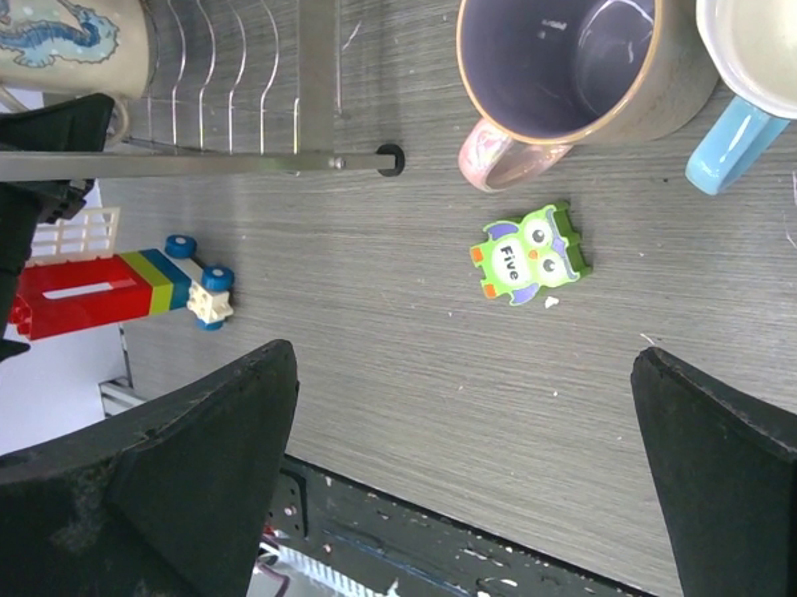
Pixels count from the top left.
(1) Which sideways error, left or right from the camera's view, does the gripper have when the purple-lined mug near (586,65) is the reference?
A) right
B) left
Solution: B)
(2) If you swept your gaze across the photo from one side edge to the other, which edge, left or right, should you start from to reach the purple-lined mug near (586,65) as early as possible?
A) left
B) right
Solution: B)
